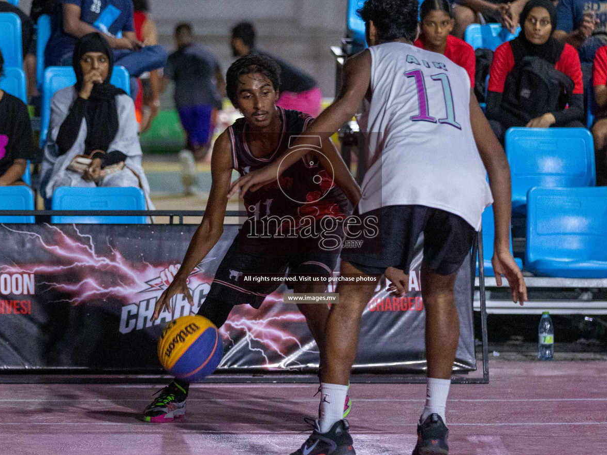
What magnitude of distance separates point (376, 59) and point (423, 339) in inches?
157

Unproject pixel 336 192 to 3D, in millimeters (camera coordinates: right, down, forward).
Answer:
(165, -174, 8647)

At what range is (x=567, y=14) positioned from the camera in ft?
52.5

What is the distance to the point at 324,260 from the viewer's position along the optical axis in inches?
331

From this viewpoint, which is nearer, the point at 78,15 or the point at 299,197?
the point at 299,197

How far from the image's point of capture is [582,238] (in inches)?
509

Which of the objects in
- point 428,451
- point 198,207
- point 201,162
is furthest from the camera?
point 201,162

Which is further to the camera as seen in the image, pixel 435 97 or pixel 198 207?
pixel 198 207

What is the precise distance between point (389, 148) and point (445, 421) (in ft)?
6.78

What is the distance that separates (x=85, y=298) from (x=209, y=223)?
8.28 feet

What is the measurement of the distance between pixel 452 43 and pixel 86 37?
310 centimetres

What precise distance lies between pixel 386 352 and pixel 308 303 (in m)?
2.39

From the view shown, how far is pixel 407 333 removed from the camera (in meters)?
10.7

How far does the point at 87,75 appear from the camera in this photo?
13.7m

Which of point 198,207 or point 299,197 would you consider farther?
point 198,207

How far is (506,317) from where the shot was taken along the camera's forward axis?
1504 centimetres

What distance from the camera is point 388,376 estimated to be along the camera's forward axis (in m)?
10.7

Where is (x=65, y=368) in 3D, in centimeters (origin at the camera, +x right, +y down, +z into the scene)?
(-142, 84, 1041)

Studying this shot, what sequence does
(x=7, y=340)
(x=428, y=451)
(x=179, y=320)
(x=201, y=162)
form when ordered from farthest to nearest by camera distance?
(x=201, y=162)
(x=7, y=340)
(x=179, y=320)
(x=428, y=451)

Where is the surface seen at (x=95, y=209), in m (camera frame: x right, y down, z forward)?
(-1.42, -0.12, 11.91)

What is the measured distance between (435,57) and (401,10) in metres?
0.30

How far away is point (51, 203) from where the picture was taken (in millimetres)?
12952

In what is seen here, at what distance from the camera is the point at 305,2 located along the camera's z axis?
38.7 m
